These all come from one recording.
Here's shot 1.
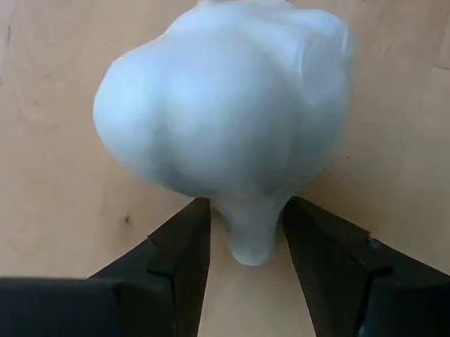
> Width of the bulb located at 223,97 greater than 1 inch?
Yep
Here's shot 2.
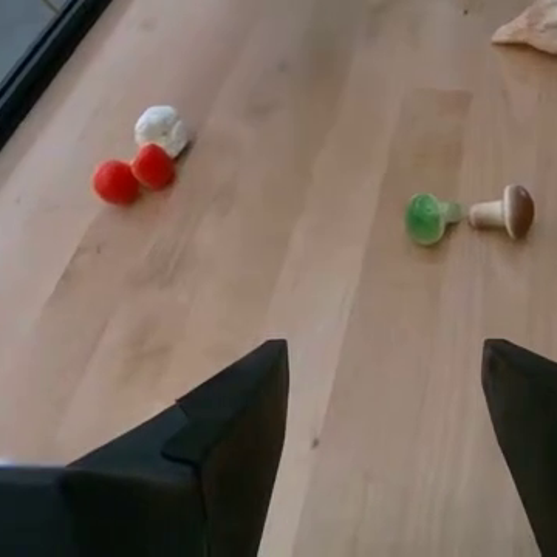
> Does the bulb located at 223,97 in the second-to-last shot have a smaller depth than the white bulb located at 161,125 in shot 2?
Yep
